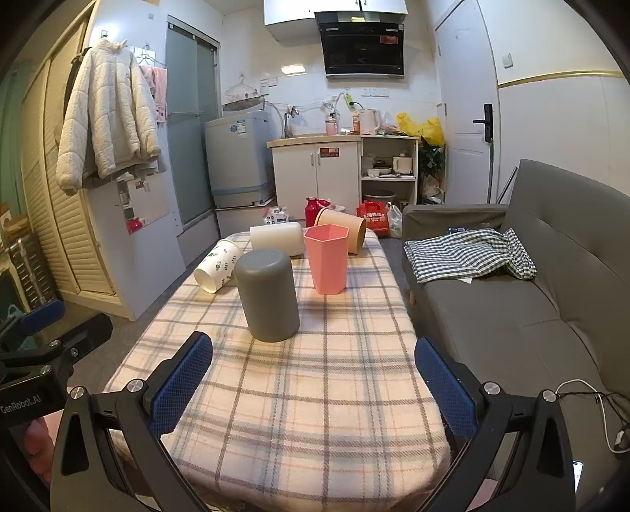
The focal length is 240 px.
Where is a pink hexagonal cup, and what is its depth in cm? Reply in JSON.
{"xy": [322, 244], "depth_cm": 32.7}
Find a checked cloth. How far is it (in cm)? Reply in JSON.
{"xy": [475, 253], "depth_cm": 76.1}
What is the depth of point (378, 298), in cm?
35.7
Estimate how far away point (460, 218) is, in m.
0.96
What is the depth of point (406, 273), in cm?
101.9
